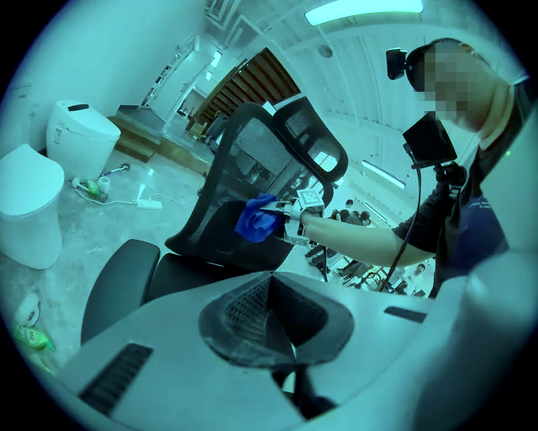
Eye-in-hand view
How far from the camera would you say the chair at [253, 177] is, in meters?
0.40

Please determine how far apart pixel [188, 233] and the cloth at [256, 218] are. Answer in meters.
0.23

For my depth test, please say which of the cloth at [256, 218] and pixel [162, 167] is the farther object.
pixel [162, 167]

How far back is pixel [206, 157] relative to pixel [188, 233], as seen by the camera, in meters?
1.87

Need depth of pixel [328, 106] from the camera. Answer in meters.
2.32

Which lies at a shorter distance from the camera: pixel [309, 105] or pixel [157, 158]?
pixel [309, 105]

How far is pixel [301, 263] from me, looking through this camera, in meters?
2.28

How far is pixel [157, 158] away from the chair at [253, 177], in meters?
2.08

